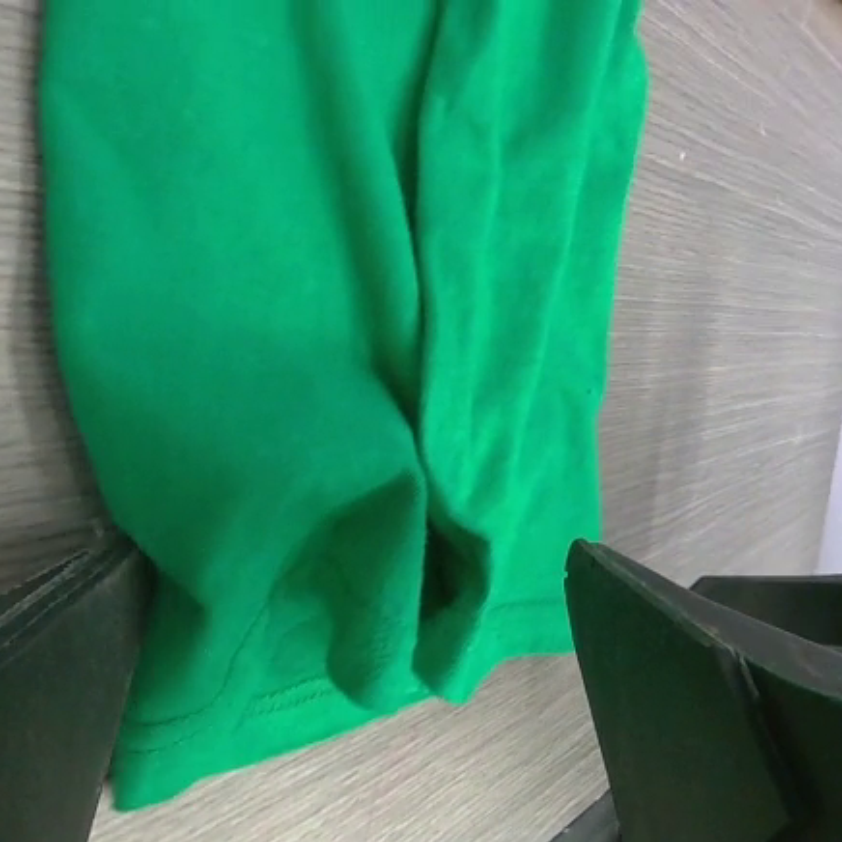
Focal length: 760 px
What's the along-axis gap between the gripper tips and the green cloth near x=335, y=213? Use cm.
Roughly 6.7 centimeters
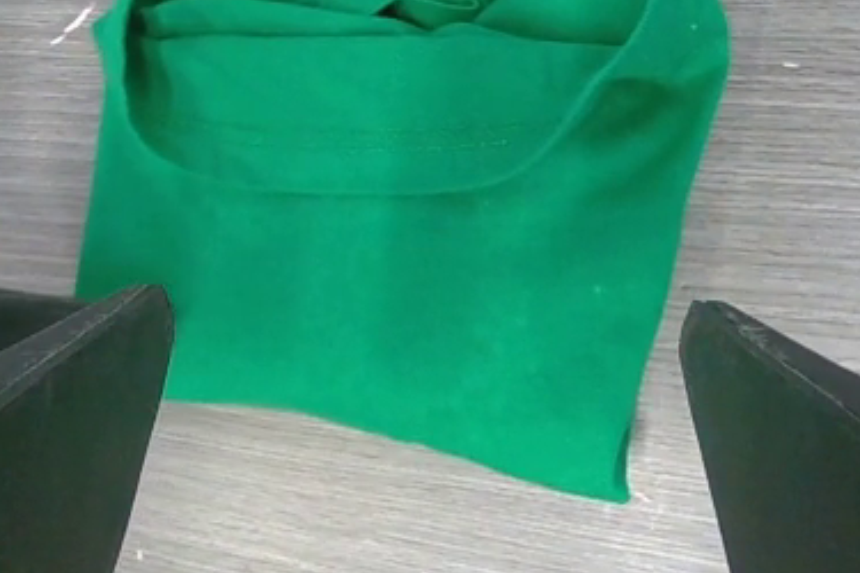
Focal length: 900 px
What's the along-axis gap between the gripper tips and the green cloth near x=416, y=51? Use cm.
Roughly 12.4 centimeters
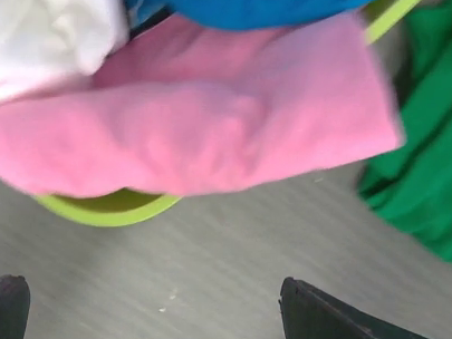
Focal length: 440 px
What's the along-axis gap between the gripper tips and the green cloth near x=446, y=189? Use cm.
Roughly 13.2 centimeters
